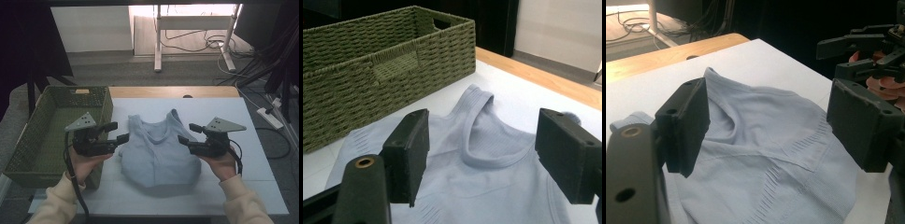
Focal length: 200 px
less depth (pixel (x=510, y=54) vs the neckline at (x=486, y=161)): neckline at (x=486, y=161)
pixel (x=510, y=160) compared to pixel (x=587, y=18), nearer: pixel (x=510, y=160)
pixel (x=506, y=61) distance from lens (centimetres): 56.9
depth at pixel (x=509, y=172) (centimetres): 27.3
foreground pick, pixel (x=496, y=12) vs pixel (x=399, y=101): pixel (x=399, y=101)
